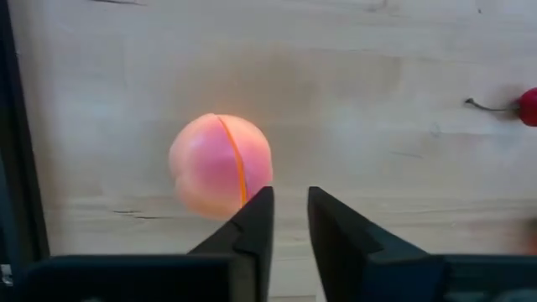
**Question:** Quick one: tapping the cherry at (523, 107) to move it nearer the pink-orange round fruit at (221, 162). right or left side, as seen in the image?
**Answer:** right

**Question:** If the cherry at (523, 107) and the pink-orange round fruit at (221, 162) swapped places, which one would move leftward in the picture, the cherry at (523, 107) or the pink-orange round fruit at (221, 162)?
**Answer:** the cherry

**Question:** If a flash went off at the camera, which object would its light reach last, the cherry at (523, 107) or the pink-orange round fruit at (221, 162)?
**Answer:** the cherry

